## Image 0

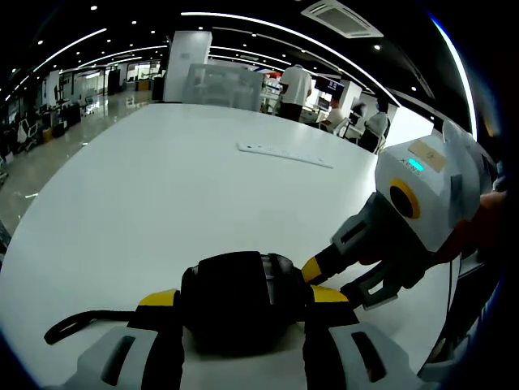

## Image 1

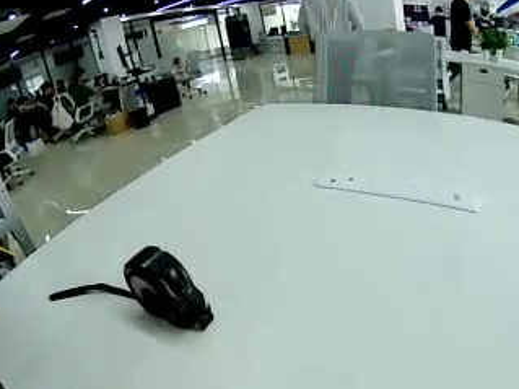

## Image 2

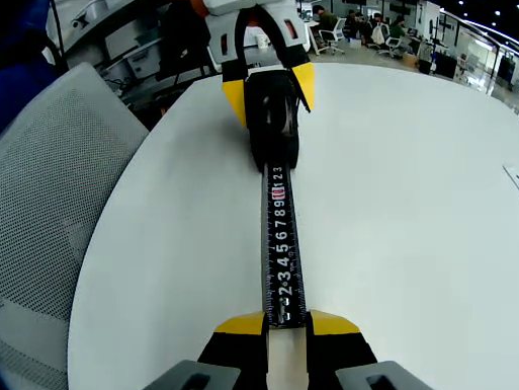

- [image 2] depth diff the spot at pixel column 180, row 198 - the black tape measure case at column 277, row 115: 1.3 in
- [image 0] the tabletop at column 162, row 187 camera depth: 9.1 in
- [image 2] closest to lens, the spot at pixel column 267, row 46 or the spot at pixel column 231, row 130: the spot at pixel column 231, row 130
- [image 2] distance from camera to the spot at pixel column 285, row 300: 4.3 in
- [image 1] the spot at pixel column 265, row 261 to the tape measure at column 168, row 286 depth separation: 4.2 in
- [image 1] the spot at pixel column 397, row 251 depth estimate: 17.1 in
